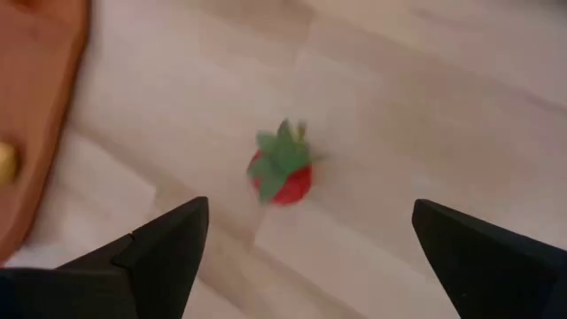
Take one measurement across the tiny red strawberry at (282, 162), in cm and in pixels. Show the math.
Real size ≈ 4.3 cm
Opposite edges: (268, 131), (300, 200)
Size in the image = √((300 − 268)² + (200 − 131)²) = 76 px
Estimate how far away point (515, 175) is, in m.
0.123
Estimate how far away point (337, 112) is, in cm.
14.6
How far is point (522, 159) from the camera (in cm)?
12.1
